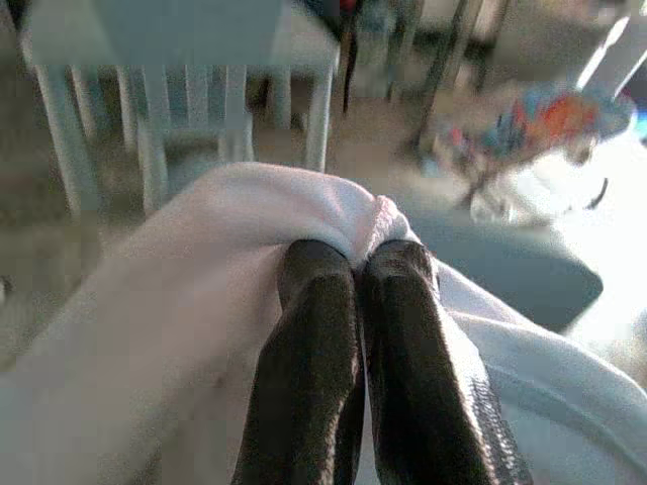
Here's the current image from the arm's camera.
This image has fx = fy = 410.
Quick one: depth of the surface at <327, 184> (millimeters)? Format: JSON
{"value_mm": 98}
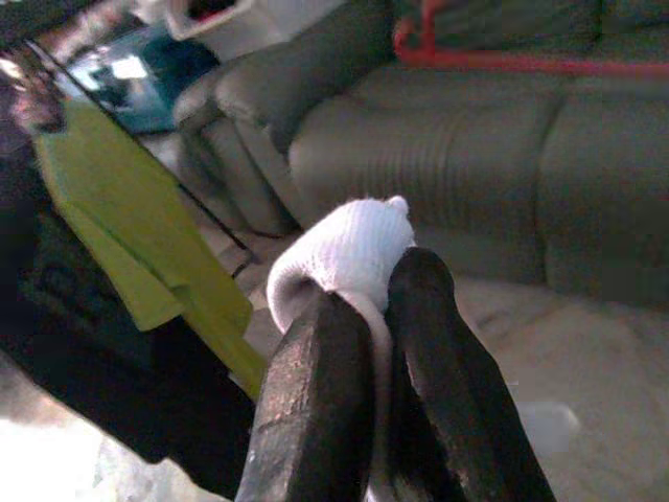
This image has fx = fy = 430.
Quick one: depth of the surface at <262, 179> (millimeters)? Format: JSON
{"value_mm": 1137}
